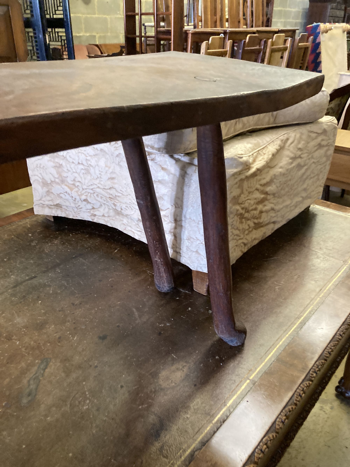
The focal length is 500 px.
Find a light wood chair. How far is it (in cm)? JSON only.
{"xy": [300, 52], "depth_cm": 412.1}
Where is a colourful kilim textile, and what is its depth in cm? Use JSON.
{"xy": [315, 48], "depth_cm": 440.4}
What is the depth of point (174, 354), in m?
1.640
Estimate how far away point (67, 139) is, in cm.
124.8
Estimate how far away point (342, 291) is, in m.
1.815
